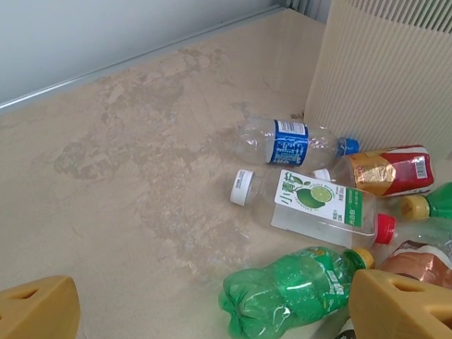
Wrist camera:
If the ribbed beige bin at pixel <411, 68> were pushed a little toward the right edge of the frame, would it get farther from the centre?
yes
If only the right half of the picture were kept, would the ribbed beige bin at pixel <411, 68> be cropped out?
no
